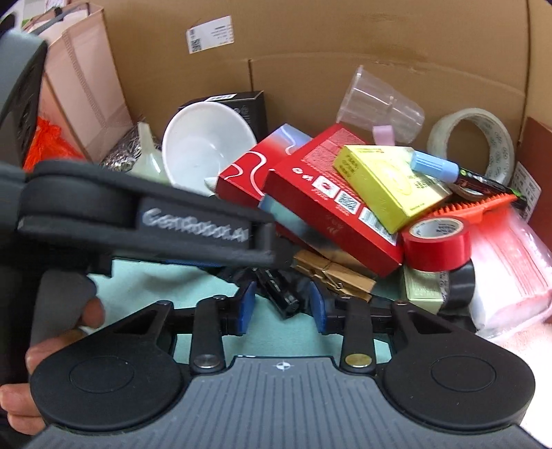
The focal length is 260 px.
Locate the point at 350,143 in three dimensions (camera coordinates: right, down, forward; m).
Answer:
(0.062, -0.078, 0.225)

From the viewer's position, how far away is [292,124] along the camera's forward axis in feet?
1.004

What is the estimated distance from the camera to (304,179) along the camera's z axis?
161mm

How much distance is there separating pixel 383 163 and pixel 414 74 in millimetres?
135

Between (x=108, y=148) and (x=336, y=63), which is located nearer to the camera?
(x=336, y=63)

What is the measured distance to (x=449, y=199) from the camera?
0.206 meters

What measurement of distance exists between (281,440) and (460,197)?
0.249m

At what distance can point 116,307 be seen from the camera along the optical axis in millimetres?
157

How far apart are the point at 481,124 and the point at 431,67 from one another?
78 mm

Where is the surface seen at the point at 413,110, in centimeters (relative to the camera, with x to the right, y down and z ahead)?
(12.7, -11.4, 20.9)

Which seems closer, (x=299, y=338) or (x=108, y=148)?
(x=299, y=338)

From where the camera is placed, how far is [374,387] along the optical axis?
4.7 cm

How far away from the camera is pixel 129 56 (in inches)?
12.91

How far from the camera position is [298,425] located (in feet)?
0.126

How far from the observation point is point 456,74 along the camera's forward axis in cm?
18.8

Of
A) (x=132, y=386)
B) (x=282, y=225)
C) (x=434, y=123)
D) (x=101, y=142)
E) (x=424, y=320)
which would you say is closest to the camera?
(x=132, y=386)

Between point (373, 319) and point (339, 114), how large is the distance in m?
0.213

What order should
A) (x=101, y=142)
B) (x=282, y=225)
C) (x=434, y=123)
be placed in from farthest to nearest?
1. (x=101, y=142)
2. (x=434, y=123)
3. (x=282, y=225)

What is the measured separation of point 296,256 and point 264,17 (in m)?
0.275

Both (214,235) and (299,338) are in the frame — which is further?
(299,338)

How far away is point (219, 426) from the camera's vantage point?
0.121ft

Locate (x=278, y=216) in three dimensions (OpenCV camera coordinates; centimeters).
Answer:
(-0.3, -0.8, 18.0)

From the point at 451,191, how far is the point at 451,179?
0.032 meters
